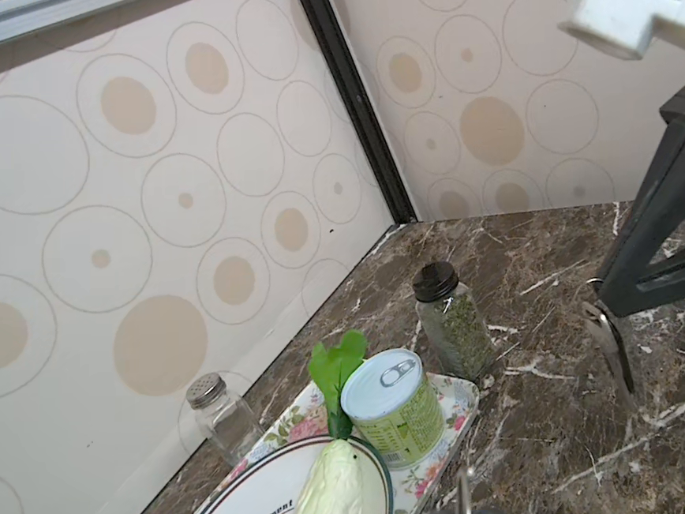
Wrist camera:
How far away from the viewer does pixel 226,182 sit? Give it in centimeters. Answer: Around 72 centimeters.
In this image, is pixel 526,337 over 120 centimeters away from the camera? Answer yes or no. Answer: No.
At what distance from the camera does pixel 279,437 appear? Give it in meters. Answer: Its depth is about 0.57 meters.
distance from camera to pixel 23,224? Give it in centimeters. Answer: That's 58 centimeters.
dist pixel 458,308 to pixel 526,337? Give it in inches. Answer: 4 inches
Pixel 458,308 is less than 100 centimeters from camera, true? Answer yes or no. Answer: Yes.
